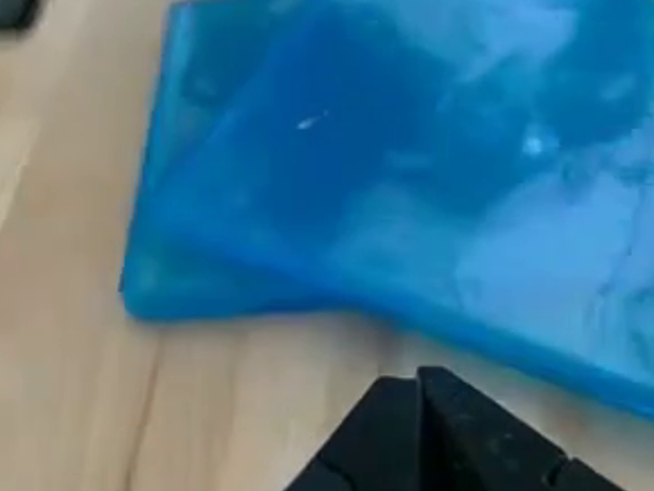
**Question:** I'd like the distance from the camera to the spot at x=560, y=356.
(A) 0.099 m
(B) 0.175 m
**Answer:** B

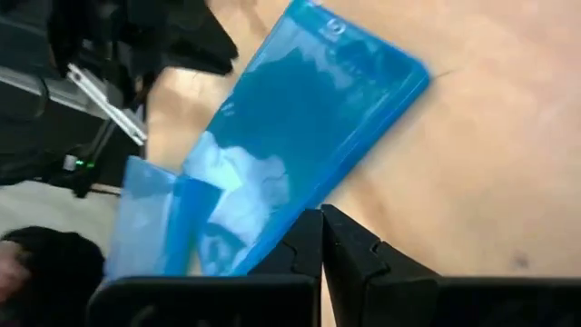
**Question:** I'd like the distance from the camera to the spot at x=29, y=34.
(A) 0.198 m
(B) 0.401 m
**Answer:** A

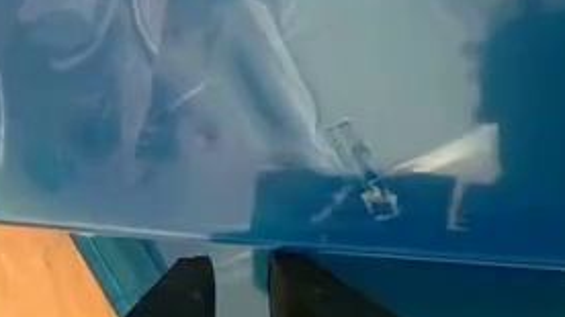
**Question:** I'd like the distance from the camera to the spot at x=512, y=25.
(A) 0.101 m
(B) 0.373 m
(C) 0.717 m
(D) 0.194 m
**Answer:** A

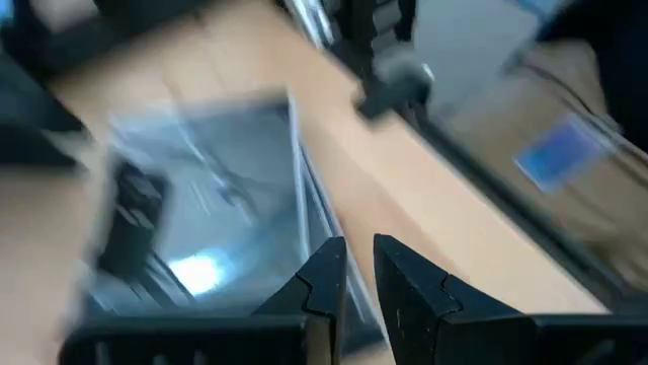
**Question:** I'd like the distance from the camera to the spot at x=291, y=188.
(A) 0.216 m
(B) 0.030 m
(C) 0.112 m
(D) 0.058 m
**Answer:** A

